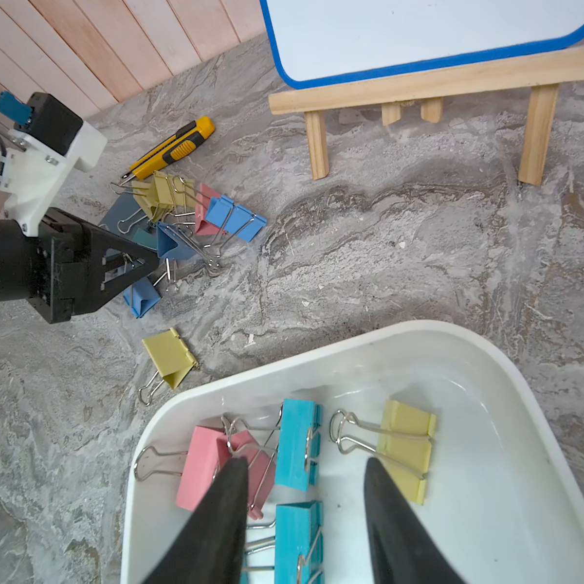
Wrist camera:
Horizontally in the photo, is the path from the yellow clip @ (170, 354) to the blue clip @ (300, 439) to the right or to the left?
Right
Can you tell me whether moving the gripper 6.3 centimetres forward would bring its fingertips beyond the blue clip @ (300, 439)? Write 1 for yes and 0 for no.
0
